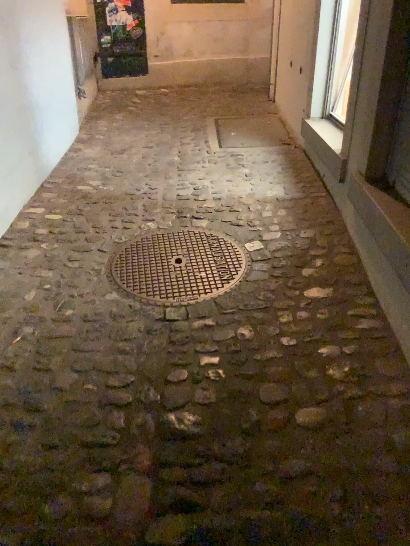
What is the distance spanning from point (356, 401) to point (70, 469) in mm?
914

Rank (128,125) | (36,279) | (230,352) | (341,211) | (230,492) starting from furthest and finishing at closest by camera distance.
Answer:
(128,125), (341,211), (36,279), (230,352), (230,492)

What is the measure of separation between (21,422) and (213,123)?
3.53 m

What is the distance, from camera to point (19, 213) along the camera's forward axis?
8.70ft

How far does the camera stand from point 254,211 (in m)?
2.73

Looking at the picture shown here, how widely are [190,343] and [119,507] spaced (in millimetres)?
685

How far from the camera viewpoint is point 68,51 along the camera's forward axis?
3.70 m

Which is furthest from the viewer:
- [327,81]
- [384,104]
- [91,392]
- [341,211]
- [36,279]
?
[327,81]

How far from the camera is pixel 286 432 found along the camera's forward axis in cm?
139

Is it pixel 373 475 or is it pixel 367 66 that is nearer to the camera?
pixel 373 475

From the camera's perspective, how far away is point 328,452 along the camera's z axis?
52.0 inches

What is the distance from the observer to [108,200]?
2.90 m

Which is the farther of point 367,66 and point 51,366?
point 367,66

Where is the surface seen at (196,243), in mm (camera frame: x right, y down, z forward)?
(-42, -130, 2451)

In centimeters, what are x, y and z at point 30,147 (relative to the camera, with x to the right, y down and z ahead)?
(-108, -75, 281)

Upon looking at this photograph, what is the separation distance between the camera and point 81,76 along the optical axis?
175 inches

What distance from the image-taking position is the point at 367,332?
174 cm

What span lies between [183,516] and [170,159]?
2.79 m

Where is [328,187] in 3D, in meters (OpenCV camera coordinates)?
(0.78, -0.49, 2.81)

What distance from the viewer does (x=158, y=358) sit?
1.71 meters

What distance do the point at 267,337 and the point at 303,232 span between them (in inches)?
34.8

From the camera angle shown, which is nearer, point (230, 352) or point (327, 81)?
point (230, 352)

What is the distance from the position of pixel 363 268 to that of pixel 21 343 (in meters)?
1.51
